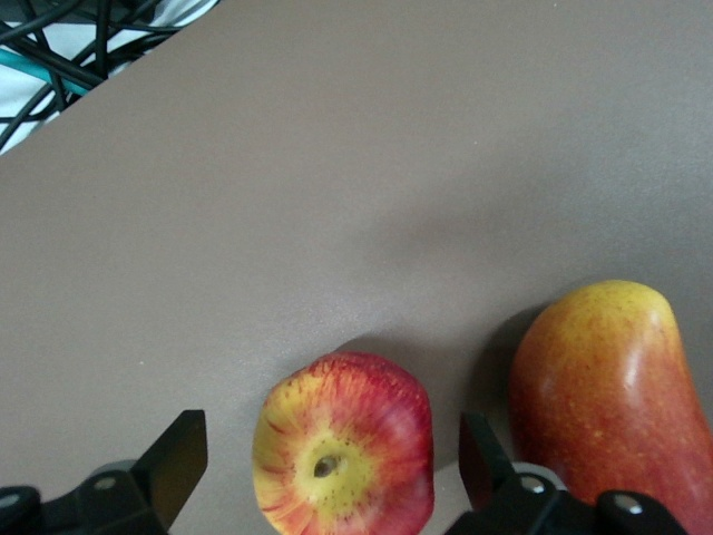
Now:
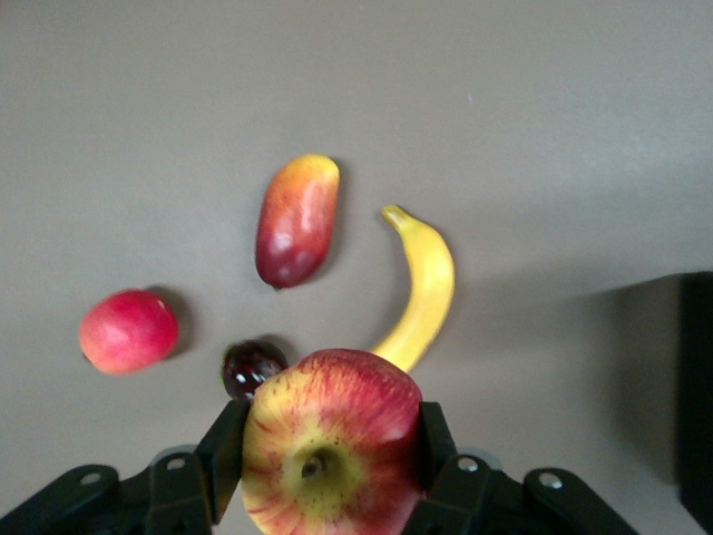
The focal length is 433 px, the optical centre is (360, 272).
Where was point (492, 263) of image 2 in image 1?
out of view
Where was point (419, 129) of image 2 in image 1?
out of view
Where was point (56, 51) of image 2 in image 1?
[44, 244]
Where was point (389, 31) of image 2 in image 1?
[627, 0]
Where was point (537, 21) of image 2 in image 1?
out of view
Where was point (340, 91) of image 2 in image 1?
[567, 141]
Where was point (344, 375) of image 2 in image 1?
moved
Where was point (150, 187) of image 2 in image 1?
[249, 434]
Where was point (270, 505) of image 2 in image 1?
moved
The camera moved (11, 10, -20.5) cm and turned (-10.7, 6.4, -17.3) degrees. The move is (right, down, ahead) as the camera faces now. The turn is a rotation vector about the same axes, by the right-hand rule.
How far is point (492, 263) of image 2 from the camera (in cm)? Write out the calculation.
Same point in image 1: out of view, so can't triangulate
Estimated depth ≈ 40.5 cm
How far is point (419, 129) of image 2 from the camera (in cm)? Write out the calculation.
Same point in image 1: out of view, so can't triangulate
Estimated depth ≈ 39.8 cm
